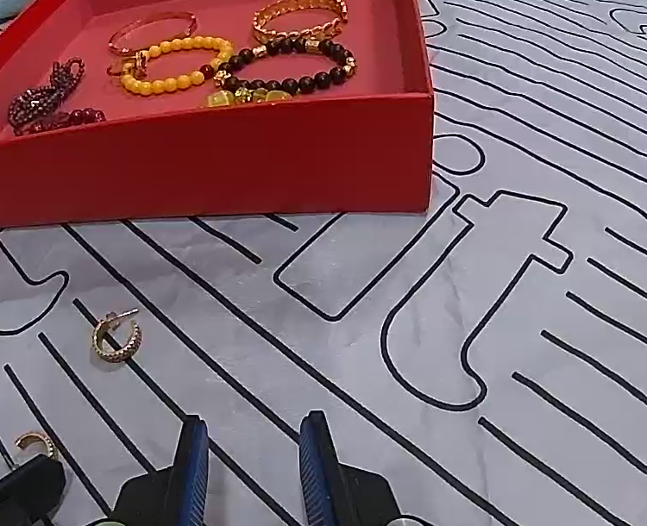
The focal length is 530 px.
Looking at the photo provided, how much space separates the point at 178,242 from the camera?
7.78 inches

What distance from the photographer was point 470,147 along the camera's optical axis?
21.5 cm

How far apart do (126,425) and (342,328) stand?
0.246 ft

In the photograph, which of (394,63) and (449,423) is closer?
(449,423)

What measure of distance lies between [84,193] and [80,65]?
148mm

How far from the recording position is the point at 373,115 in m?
0.160

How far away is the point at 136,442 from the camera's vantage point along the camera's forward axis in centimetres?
14.9

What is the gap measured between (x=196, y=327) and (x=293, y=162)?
6.4cm

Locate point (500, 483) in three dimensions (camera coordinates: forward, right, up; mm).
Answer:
(132, 50, -59)

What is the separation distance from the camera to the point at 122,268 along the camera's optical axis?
0.632 feet

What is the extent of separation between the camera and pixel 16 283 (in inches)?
7.67

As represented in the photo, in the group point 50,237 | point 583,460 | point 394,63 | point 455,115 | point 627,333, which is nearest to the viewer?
point 583,460

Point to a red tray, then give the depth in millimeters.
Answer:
[179,179], 187 millimeters

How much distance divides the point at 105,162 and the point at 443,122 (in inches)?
5.60

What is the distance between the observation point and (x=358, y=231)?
7.51 inches

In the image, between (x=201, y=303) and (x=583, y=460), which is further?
(x=201, y=303)

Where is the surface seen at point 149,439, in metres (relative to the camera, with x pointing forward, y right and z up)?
(0.150, -0.052, -0.053)

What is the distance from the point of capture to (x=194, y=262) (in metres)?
0.190
